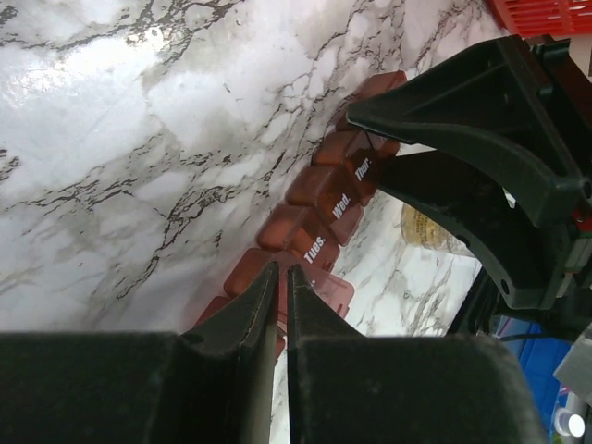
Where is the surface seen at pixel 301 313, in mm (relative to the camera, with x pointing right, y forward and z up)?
(1, 92, -22)

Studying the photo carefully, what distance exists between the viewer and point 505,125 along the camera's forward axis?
0.15m

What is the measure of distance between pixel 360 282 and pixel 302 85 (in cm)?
14.3

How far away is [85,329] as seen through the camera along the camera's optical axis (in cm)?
12.8

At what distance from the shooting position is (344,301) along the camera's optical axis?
0.514 ft

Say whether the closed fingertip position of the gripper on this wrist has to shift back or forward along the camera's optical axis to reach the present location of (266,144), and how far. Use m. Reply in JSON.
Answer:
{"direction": "forward", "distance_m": 0.030}

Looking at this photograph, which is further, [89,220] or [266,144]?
[266,144]

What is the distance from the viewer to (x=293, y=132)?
19.2 cm

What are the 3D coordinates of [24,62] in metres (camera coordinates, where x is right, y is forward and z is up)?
(-0.081, 0.105, 0.048)

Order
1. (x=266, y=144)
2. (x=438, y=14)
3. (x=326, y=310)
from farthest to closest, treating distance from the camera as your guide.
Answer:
(x=438, y=14), (x=266, y=144), (x=326, y=310)

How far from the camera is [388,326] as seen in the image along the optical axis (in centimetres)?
30.9

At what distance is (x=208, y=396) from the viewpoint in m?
0.05

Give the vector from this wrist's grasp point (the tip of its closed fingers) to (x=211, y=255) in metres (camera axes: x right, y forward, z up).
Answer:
(-0.033, 0.015, 0.005)

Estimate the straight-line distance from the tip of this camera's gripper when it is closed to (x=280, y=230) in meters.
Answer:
0.03

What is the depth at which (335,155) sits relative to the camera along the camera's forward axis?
19.5 centimetres

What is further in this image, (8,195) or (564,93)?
(564,93)

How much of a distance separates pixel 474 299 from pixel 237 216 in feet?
1.40

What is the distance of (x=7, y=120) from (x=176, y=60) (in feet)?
0.20

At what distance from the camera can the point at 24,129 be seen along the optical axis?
0.11m

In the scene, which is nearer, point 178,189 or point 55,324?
point 55,324

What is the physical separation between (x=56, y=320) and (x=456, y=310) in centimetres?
43.0

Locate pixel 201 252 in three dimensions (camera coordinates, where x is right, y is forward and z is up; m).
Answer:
(-0.043, 0.160, -0.012)

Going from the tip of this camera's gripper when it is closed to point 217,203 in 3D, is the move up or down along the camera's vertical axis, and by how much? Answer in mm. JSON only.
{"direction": "up", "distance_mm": 29}

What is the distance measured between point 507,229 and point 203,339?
0.16 meters

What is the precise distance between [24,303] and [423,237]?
258 mm

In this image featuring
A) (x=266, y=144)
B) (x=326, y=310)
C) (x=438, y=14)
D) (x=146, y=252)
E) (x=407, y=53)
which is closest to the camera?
(x=326, y=310)

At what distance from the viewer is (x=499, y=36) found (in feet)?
1.39
